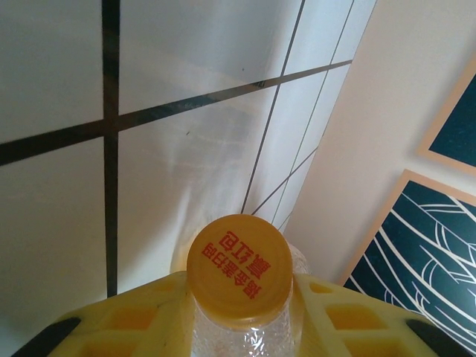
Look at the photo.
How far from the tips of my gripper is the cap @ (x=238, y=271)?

approximately 1.0 cm

